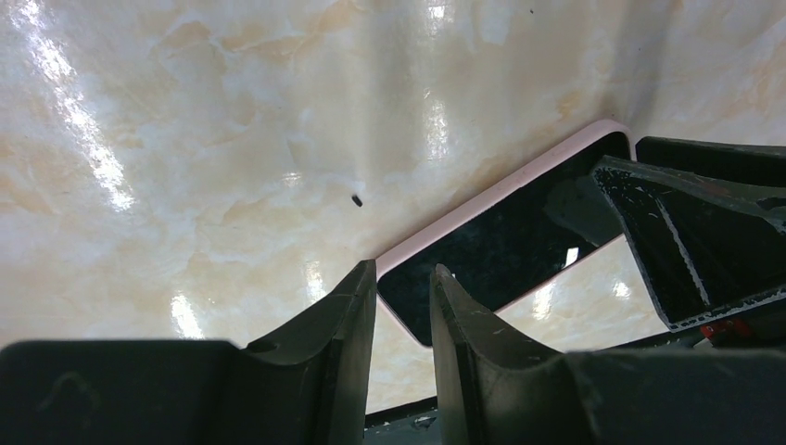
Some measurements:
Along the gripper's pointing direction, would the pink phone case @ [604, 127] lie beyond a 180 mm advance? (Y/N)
N
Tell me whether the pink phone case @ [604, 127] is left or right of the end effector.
right
